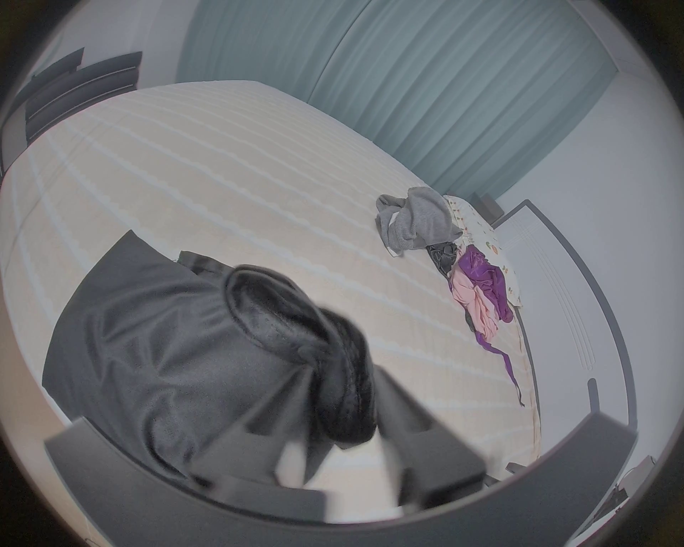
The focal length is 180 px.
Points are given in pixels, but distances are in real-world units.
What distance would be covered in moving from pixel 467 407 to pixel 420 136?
5.127 feet

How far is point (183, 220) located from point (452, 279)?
57.6 cm

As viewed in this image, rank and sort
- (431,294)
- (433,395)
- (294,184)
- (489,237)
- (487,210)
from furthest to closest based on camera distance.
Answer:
(487,210)
(489,237)
(431,294)
(294,184)
(433,395)

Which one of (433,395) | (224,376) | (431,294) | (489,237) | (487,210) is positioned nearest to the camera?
(224,376)

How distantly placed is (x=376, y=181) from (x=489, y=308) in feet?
1.690

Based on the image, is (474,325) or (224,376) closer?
(224,376)

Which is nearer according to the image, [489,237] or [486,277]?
[486,277]

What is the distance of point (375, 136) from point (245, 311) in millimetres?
1532

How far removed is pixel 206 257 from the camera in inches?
6.84

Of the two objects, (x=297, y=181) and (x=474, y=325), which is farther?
(x=474, y=325)

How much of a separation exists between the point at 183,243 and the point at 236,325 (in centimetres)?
13.2

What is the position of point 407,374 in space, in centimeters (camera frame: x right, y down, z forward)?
(9.9, 15.1, 24.5)

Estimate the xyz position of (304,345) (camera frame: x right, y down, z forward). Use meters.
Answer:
(-0.033, 0.066, 0.160)

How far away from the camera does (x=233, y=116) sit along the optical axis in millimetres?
388

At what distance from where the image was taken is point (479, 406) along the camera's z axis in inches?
11.05

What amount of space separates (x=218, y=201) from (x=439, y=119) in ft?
4.965

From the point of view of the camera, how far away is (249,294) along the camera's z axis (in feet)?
0.544

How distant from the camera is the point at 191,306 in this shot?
0.130m

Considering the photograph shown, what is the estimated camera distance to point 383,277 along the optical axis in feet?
1.072

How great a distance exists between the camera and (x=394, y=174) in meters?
0.744

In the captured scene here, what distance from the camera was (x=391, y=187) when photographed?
620mm

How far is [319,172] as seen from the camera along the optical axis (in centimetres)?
42.0

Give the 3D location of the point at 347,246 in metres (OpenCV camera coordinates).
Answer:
(0.011, -0.048, 0.323)
